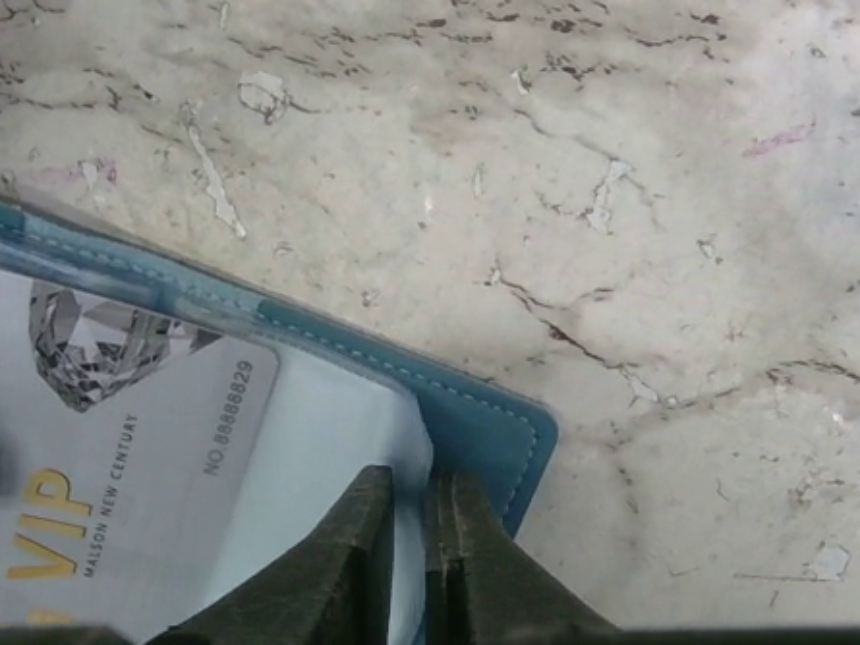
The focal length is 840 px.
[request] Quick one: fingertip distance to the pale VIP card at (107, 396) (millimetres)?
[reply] 57 mm
